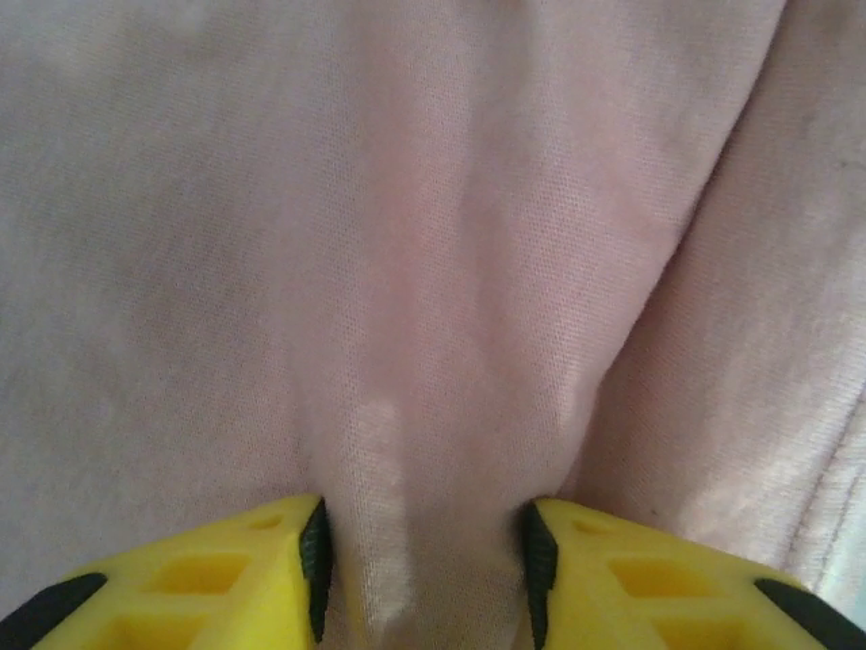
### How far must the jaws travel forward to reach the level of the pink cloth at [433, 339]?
1.0 centimeters

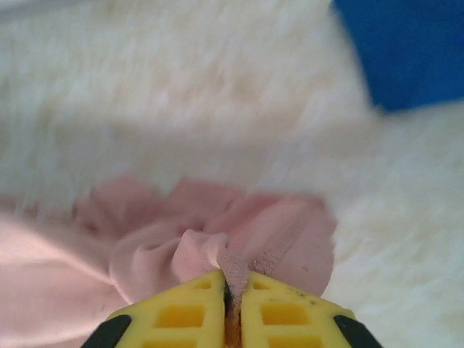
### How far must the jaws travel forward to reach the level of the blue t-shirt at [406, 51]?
21.1 centimeters

